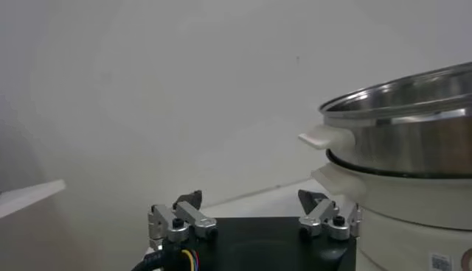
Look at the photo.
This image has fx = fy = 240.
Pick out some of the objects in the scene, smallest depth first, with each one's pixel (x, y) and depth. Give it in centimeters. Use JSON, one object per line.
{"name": "stainless steel steamer pot", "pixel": [420, 125], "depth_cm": 21.6}
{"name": "white electric cooker", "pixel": [400, 149], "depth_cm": 23.4}

